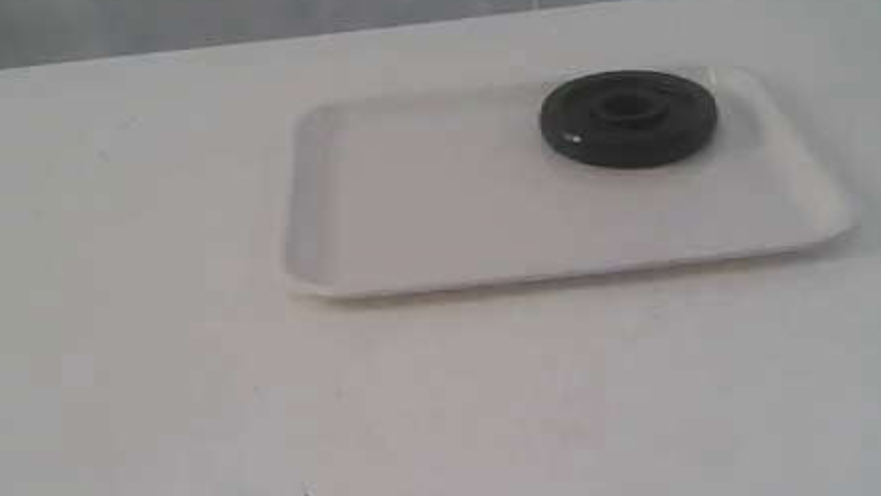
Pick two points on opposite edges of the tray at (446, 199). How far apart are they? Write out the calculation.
Actual span ~ 25.5 cm
Edge pixels: (291, 205), (812, 156)
Apparent span = sqrt((812 - 291)**2 + (205 - 156)**2) = 523 px
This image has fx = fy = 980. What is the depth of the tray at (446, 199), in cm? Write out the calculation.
Distance = focal length * actual span / apparent span = 980 * 25.5 / 523 = 47.8 cm
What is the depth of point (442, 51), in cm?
64.0
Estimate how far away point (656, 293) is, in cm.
41.6
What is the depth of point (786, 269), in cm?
42.1
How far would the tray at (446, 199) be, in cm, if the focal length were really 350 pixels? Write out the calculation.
Distance = focal length * actual span / apparent span = 350 * 25.5 / 523 = 17.1 cm
